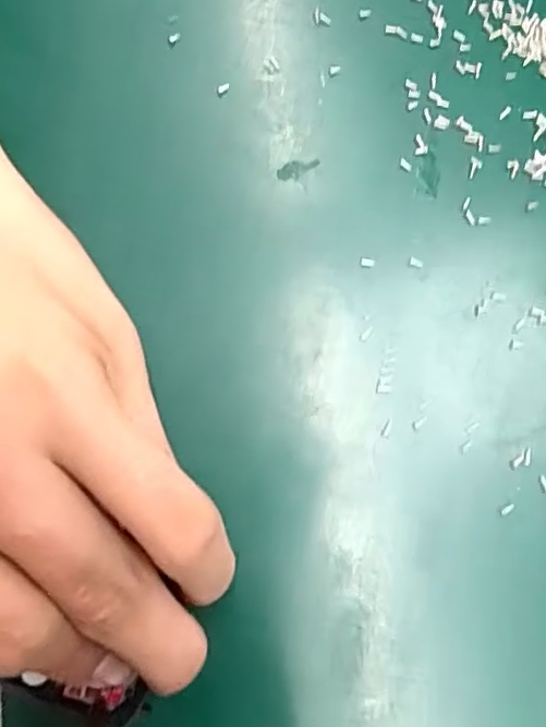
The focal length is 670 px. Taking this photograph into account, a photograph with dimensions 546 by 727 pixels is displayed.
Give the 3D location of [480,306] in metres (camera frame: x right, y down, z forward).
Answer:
(0.065, -0.018, 0.204)

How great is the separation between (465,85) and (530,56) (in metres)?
0.03

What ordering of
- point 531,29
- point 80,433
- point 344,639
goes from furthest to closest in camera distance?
point 531,29
point 344,639
point 80,433

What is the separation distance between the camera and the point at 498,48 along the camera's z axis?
0.709 feet

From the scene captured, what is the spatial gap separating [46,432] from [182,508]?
3.2cm

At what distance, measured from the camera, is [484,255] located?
0.20m

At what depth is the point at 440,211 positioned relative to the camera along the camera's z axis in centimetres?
20.8

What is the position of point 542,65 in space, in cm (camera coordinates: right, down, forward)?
(9.5, -10.4, 21.4)

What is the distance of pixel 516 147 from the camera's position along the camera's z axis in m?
0.21

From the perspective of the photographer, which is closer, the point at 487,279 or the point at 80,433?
the point at 80,433

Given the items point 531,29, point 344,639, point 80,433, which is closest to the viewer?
point 80,433

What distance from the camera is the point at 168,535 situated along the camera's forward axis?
0.15 metres

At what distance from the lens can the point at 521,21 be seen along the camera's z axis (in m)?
0.22

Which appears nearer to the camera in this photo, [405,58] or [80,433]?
[80,433]

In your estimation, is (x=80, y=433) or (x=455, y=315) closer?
(x=80, y=433)

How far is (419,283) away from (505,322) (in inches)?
1.14

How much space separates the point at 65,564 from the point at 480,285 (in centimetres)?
13.6

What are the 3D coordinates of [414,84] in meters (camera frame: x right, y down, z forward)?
(0.048, -0.095, 0.212)

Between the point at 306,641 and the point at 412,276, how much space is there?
10.7 centimetres

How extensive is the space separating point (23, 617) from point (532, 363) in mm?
147

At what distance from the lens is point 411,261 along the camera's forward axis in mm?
205

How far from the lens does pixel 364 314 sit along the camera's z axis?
8.09 inches

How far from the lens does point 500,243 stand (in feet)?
0.68
